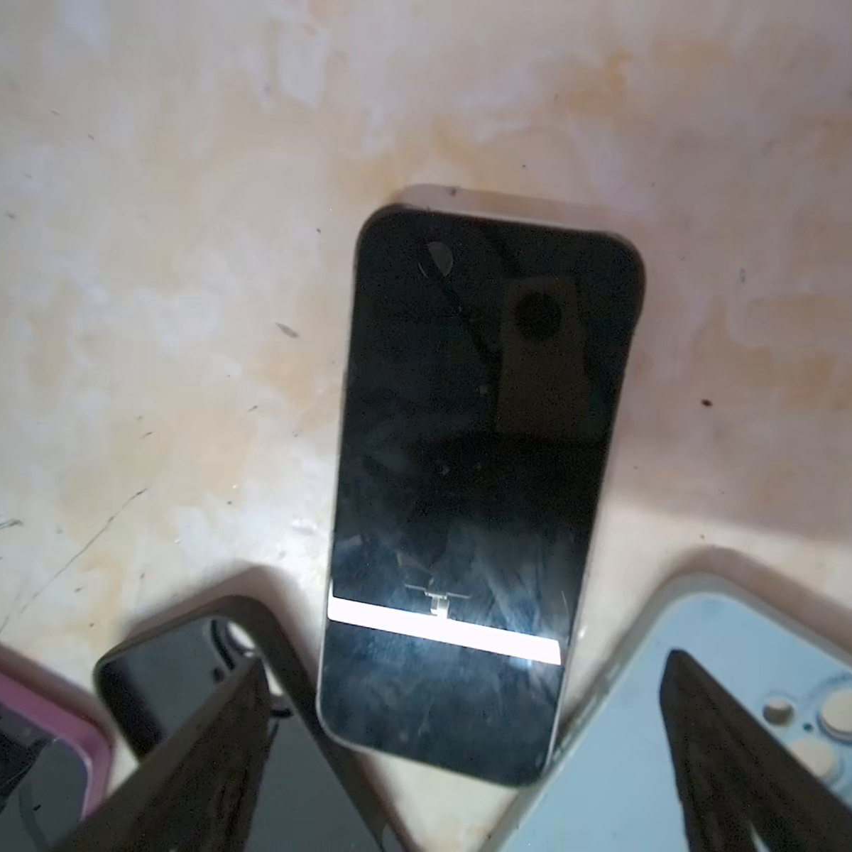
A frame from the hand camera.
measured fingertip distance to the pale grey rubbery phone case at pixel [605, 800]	8.6 cm
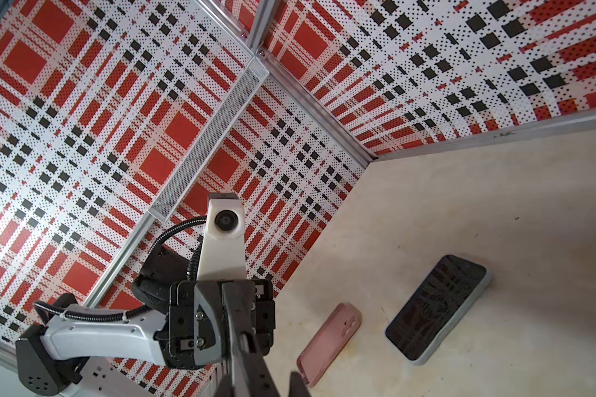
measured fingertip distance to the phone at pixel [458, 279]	37.9 cm
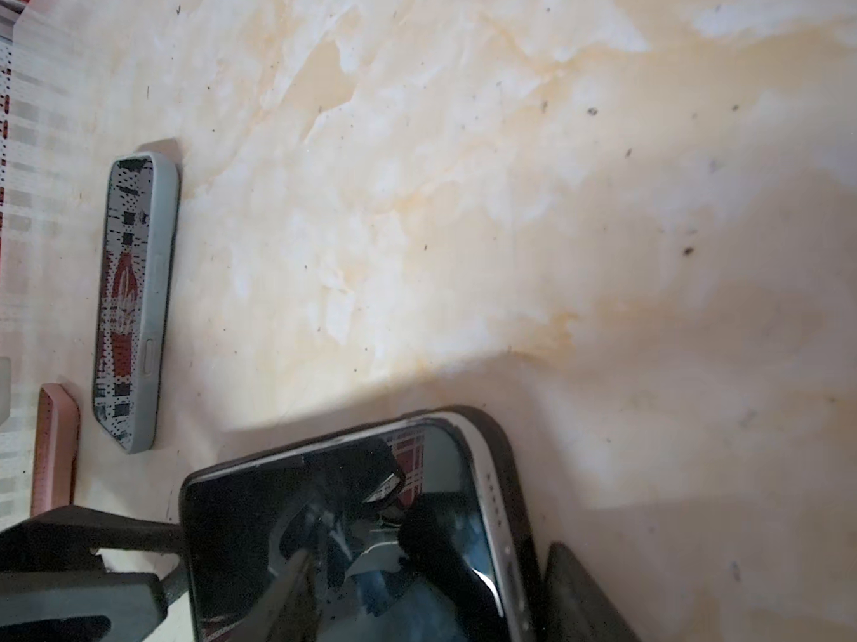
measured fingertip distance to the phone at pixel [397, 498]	1.7 cm
